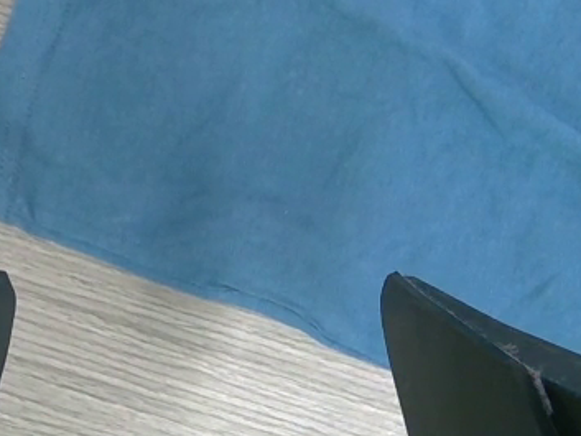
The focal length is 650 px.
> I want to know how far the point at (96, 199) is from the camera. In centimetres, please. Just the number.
23.4
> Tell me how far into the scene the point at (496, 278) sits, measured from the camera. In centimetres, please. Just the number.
26.2
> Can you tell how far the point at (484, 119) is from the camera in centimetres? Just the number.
25.7
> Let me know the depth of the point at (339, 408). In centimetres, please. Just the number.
25.7
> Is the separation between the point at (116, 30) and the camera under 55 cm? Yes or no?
Yes
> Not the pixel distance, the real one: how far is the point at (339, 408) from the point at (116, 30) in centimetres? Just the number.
16.8
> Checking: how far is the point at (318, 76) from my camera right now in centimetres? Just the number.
24.5
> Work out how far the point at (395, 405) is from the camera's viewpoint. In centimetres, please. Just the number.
26.1
